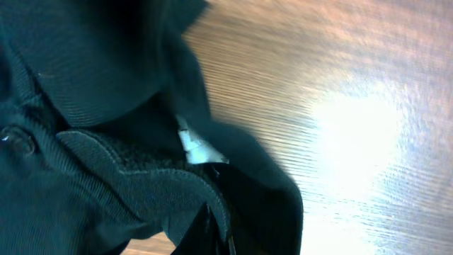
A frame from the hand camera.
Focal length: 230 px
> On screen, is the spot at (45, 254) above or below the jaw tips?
below
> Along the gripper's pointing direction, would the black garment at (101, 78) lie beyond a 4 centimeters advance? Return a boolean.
true
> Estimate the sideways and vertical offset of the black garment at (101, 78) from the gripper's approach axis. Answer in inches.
left 2.9 / up 1.6
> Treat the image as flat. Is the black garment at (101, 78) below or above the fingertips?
above
